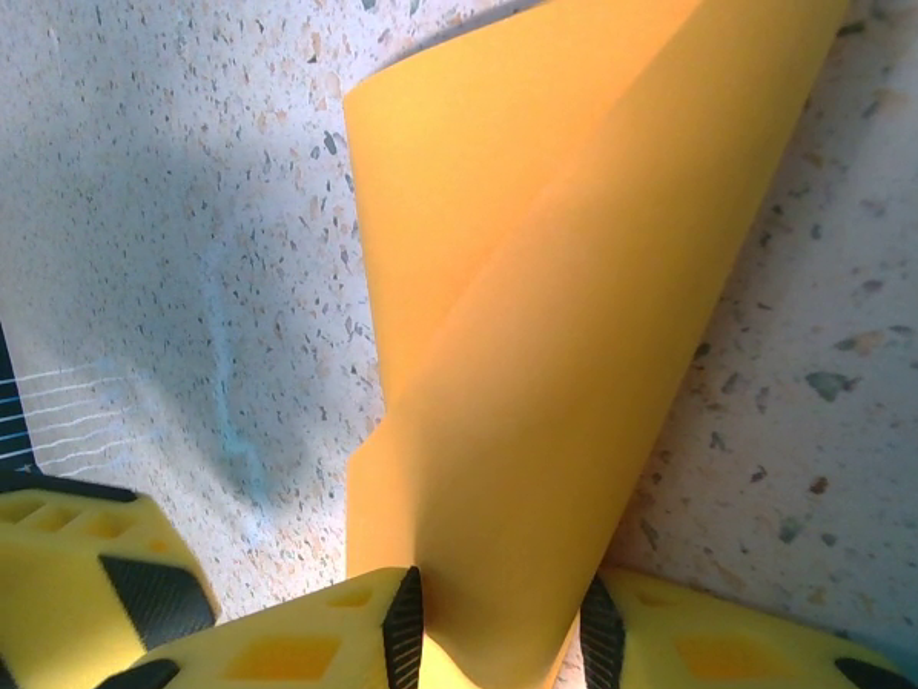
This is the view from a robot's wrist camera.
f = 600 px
What vertical correction in the tool frame aligns the tool tip with the paper plane located at (538, 307) (inches)?
1.9 inches up.
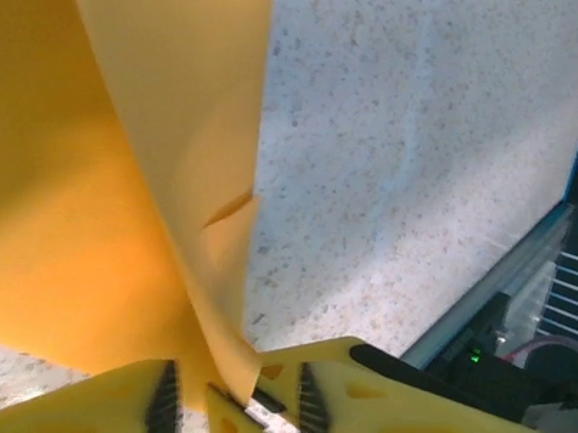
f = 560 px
What vertical correction in the tool frame aligns the tool tip with the paper located at (45, 126) (inches)?
1.2 inches up.
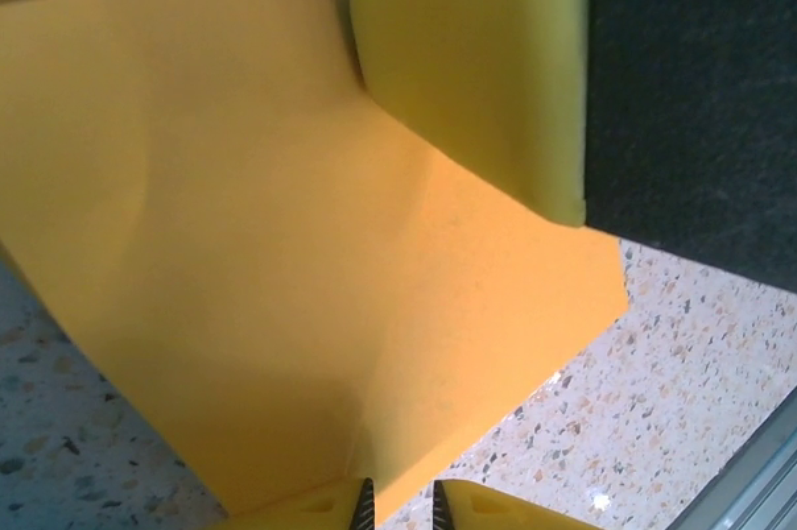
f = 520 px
What vertical correction in the tool frame aligns the tool tip with the paper located at (277, 264) (inches)?
1.8 inches up.
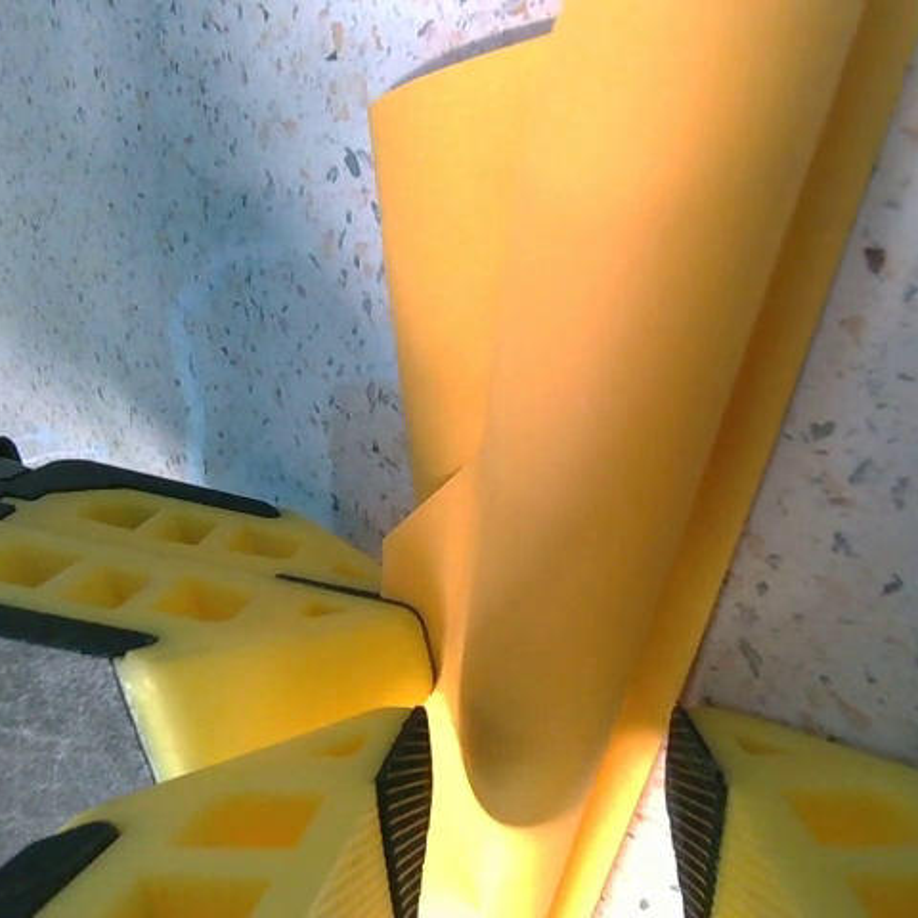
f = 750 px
What vertical correction in the tool frame aligns the tool tip with the paper located at (611, 345) (inches)?
2.1 inches up.
